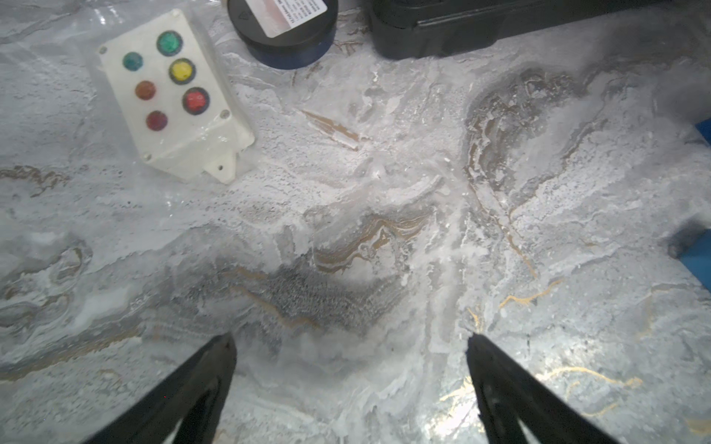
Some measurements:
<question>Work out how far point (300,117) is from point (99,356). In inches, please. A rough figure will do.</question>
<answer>About 8 in</answer>
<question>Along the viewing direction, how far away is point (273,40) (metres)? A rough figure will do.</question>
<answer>About 0.18 m</answer>
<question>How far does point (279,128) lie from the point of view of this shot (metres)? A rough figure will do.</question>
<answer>About 0.18 m</answer>
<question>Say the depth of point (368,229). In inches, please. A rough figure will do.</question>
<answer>About 7 in</answer>
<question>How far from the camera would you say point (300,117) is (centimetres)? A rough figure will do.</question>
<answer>About 19 cm</answer>
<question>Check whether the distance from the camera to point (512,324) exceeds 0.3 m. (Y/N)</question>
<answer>N</answer>
